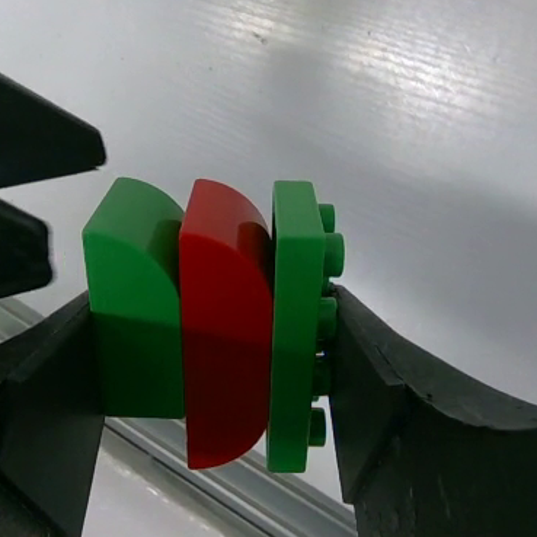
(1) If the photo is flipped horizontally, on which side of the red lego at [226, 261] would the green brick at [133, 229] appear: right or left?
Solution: right
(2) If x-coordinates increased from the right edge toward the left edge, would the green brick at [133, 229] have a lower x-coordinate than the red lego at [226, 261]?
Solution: no
